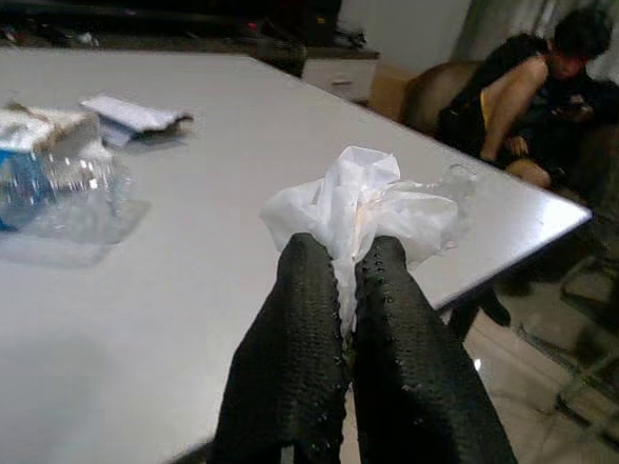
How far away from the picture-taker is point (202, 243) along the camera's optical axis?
29.4cm

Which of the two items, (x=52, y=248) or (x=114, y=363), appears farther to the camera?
(x=52, y=248)

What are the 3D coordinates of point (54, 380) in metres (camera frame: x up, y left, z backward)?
(-0.067, 0.115, -0.191)

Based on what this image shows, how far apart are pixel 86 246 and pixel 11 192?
0.054 metres

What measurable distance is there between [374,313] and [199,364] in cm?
16.6

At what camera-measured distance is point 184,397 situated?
0.195 m

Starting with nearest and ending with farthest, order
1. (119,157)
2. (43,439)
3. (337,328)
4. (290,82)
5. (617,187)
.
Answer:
(337,328) → (43,439) → (119,157) → (290,82) → (617,187)

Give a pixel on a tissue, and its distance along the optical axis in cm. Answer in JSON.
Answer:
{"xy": [365, 197], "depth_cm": 9.9}

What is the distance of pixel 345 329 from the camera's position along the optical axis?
0.253 feet

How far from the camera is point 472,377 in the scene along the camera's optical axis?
62 mm

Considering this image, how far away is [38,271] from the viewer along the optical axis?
0.244 m

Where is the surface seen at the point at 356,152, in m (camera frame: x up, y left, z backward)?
(0.020, -0.012, -0.105)

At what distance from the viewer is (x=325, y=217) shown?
95mm

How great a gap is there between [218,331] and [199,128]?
1.017 feet

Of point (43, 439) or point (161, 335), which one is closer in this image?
point (43, 439)

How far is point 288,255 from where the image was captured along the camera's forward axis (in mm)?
85

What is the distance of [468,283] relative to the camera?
0.312 m

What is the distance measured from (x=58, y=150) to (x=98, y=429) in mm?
232
